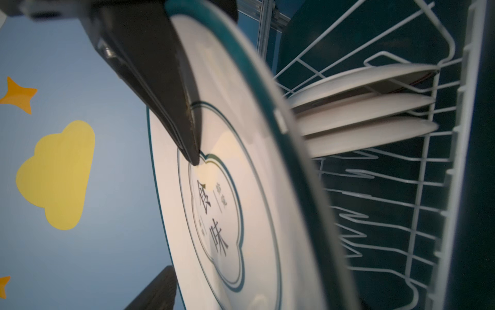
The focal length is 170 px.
**Question:** If the photo were rotated 360 degrees, which side would the round white plate at (361,108) end up on, left or right?
**Answer:** right

**Question:** Ignoring the half of the frame that the part of the round white plate at (361,108) is missing from, which half remains to look at, left or right?
**Answer:** right

**Question:** If the robot grabbed at the view's centre and missed the dish rack at (406,230), which way should the next attempt move, left or right?
**Answer:** right

